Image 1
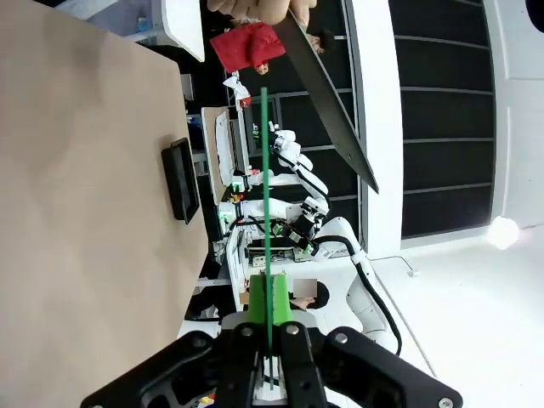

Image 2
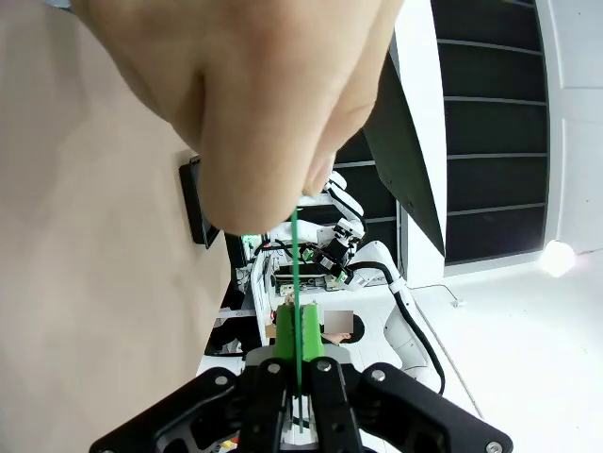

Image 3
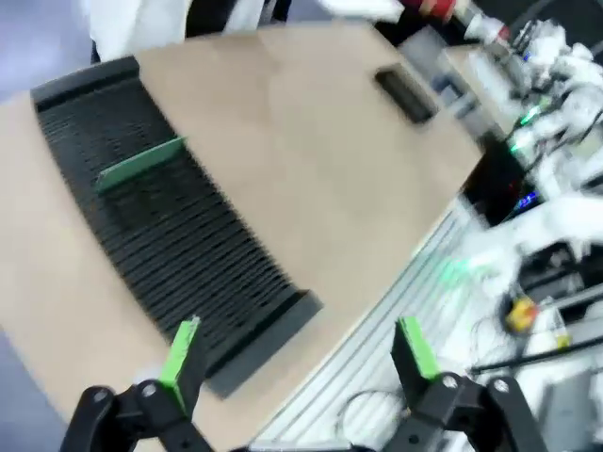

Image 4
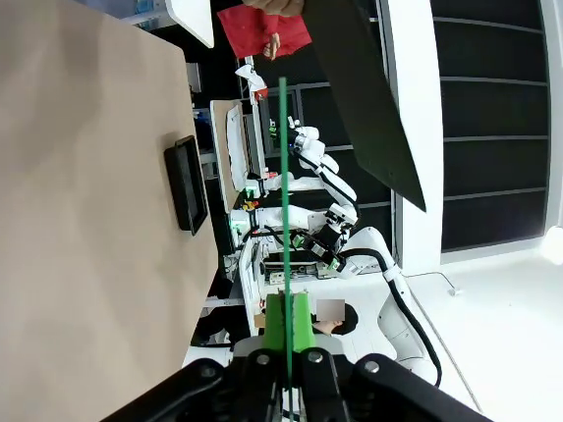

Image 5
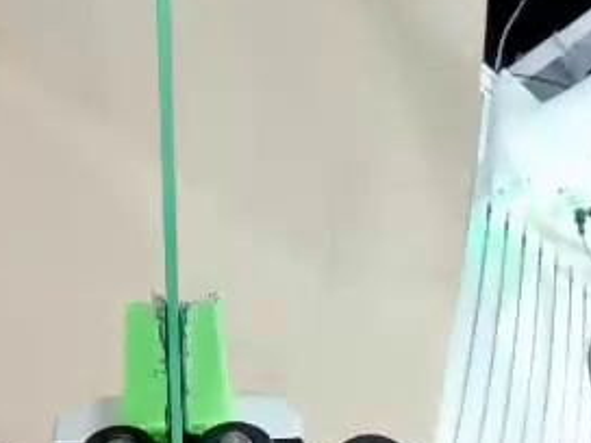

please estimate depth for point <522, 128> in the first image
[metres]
3.82
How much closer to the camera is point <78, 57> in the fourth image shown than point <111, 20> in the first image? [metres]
1.26
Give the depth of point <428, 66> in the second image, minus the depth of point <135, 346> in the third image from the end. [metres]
3.67
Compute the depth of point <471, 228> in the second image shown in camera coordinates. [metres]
5.02
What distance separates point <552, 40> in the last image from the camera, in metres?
2.36
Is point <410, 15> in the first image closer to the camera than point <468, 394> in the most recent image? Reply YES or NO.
NO.
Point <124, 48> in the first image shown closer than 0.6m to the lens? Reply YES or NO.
YES.
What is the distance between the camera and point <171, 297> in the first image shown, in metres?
0.59
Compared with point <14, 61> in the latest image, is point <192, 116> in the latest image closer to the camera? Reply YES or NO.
NO.
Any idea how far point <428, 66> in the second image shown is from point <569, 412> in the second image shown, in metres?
4.45
